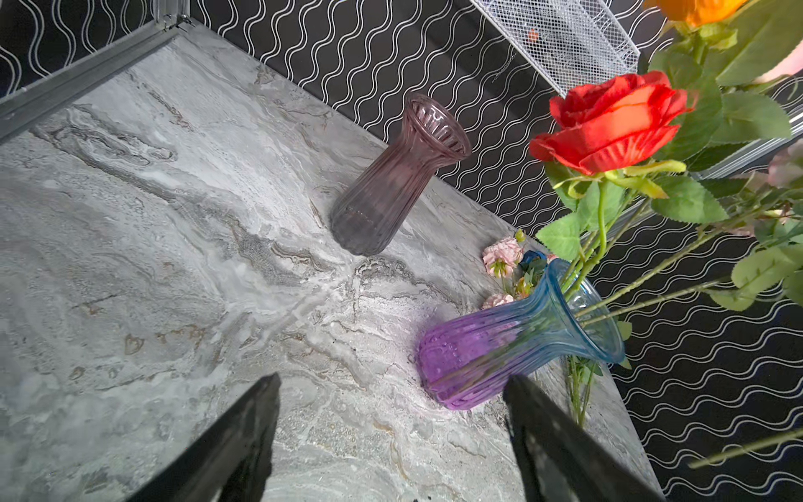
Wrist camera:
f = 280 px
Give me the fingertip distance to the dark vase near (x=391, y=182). 28.4 centimeters
